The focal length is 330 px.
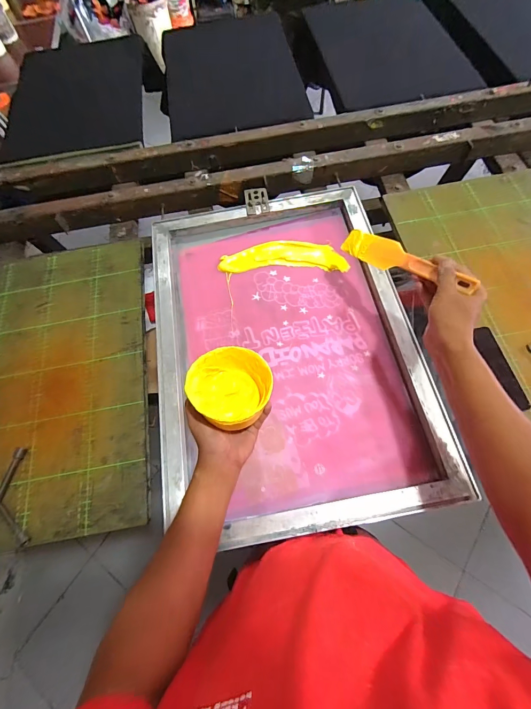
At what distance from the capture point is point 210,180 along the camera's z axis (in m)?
0.764

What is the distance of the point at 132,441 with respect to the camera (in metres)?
0.563

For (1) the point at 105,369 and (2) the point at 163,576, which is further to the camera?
(1) the point at 105,369

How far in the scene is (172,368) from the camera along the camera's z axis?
592 mm

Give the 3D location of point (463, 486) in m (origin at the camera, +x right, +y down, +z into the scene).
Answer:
(0.294, 0.195, 0.482)

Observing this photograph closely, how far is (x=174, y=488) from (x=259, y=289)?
40.6cm

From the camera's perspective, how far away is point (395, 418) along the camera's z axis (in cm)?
55.2

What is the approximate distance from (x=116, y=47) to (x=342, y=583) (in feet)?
8.615

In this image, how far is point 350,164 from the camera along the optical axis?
30.40 inches

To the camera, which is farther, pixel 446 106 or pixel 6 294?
pixel 446 106

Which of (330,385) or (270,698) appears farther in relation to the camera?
(330,385)

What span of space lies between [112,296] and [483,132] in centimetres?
93.4

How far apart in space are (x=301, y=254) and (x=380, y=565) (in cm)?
56.5

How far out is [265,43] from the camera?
3.243ft

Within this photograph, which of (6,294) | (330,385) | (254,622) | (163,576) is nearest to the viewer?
(254,622)

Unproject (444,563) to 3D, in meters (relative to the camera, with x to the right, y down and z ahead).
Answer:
(0.679, 0.795, 1.235)

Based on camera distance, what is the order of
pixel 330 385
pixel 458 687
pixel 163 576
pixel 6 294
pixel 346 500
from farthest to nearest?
pixel 6 294 > pixel 330 385 > pixel 346 500 > pixel 163 576 > pixel 458 687

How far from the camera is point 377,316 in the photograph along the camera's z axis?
0.631 metres

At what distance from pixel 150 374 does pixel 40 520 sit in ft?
0.944

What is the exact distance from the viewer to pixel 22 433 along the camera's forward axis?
57.8 centimetres

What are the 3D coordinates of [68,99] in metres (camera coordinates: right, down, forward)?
(-1.022, -1.318, 1.684)

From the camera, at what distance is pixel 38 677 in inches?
45.44

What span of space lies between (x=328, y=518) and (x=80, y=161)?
1001 millimetres
